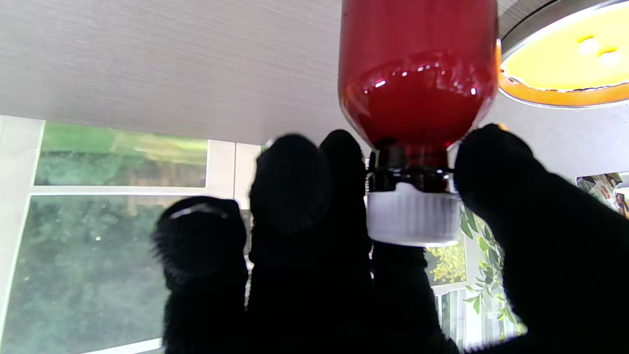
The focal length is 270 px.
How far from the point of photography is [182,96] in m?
0.287

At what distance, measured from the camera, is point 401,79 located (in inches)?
3.10

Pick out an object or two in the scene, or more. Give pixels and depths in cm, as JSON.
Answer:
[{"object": "red sample bottle", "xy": [417, 73], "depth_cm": 7.7}, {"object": "orange tray", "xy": [555, 93], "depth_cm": 27.6}]

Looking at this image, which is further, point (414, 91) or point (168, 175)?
point (168, 175)

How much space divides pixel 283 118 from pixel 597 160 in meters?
0.699

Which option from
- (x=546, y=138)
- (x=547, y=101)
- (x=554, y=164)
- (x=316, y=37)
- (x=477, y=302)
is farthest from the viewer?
(x=477, y=302)

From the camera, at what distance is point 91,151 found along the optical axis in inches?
14.37

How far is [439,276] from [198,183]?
0.563 m

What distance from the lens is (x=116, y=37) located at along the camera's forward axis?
0.199 m

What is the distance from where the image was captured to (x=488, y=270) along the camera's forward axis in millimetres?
726

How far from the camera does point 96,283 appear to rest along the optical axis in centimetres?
34.6

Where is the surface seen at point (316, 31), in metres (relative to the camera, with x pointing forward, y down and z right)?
(0.197, -0.105, -0.004)

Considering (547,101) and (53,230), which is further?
(53,230)

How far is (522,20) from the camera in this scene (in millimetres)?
183

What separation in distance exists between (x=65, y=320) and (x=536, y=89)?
0.604 metres

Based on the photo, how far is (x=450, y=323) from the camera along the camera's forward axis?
645 millimetres

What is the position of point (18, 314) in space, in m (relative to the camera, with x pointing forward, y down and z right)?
(0.311, 0.167, -0.361)
